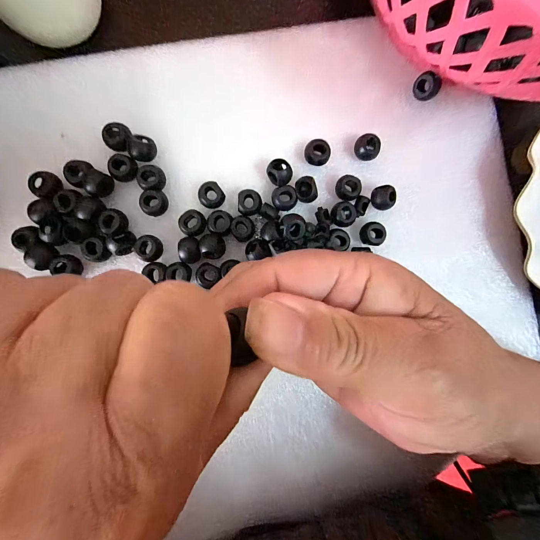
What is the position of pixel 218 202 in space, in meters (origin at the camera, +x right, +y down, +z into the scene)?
(-0.035, -0.047, 0.190)

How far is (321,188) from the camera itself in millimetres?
201

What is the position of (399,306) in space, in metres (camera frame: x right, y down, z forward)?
(0.044, 0.013, 0.094)

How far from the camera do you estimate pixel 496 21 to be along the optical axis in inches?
4.68

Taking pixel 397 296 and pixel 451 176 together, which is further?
pixel 451 176

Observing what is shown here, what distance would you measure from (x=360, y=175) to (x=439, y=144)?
6.5 cm

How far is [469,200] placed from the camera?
0.692 feet

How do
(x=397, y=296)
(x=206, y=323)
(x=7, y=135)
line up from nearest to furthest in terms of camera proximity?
(x=206, y=323), (x=397, y=296), (x=7, y=135)

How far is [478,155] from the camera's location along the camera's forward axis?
8.21 inches

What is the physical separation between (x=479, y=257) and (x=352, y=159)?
0.123m

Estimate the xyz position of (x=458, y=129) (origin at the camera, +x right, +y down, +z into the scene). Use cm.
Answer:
(14.2, -10.6, 20.8)

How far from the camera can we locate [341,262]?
97 millimetres

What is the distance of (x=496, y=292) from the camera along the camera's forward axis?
21.3 cm

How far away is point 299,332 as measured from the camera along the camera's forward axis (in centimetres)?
7.9

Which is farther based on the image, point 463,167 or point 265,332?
point 463,167

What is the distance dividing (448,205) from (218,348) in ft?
0.716

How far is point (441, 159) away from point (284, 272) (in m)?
0.188

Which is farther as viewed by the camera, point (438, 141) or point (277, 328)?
point (438, 141)

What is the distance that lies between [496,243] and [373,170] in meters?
0.110

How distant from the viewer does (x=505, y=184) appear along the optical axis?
21.2cm

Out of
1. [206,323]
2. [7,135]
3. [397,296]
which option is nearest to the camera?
[206,323]

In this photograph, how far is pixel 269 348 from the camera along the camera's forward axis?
0.249 feet

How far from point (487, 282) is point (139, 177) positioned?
26.5cm
